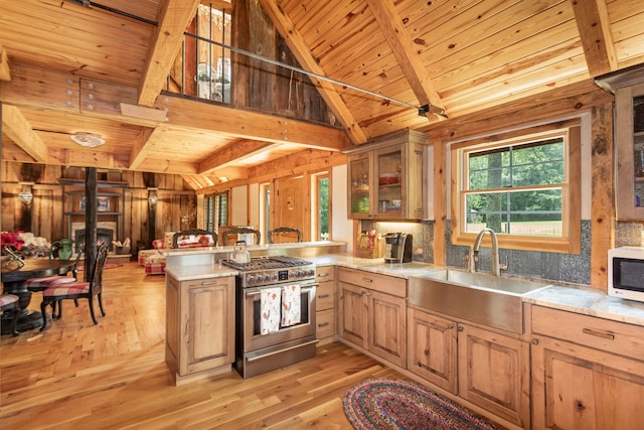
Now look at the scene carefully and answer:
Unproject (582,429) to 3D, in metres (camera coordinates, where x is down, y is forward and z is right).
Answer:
(1.20, 1.80, 1.45)

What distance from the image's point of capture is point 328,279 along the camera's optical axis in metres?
3.43

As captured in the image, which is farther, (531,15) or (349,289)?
(349,289)

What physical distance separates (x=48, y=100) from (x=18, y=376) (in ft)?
7.58

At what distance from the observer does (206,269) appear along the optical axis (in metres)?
2.91

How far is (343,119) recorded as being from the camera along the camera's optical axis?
3945mm

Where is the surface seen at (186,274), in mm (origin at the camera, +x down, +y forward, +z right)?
(492, 2664, -1122)

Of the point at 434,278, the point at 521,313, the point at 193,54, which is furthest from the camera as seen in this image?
the point at 193,54

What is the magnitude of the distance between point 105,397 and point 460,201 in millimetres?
3471

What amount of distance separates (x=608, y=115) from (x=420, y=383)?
7.88 ft

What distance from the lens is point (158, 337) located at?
11.9 ft

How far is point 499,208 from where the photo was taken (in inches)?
117

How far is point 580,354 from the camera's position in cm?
179

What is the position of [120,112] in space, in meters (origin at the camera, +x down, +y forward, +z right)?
(-0.88, 2.77, -1.74)

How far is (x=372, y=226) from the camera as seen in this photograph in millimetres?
4059

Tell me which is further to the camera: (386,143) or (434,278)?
(386,143)

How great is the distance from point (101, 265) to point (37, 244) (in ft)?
7.12

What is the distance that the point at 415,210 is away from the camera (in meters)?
3.33

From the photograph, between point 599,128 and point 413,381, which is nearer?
point 599,128

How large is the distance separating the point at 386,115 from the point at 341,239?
1783 mm

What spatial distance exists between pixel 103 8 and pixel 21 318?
156 inches

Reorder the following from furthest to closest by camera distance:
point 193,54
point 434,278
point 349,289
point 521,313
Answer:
point 193,54
point 349,289
point 434,278
point 521,313

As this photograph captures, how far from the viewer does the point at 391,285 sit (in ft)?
9.48
